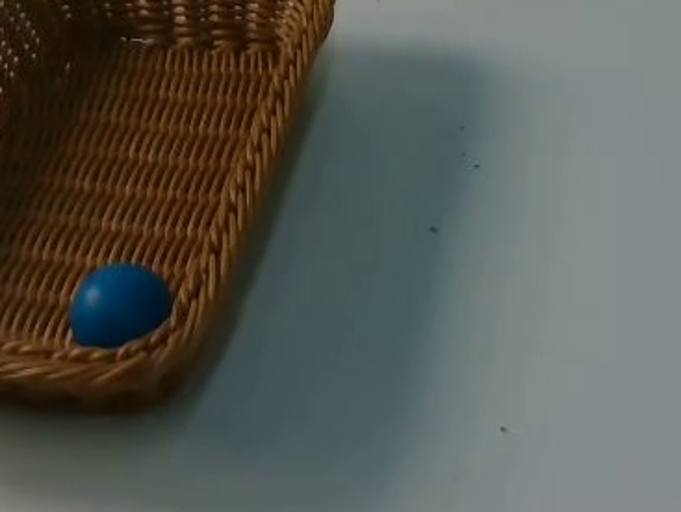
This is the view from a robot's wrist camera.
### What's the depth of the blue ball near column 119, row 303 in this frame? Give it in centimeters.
45.6

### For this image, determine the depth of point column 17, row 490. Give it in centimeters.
45.5

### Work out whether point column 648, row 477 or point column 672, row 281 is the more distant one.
point column 672, row 281

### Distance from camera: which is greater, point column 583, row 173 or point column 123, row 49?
point column 123, row 49

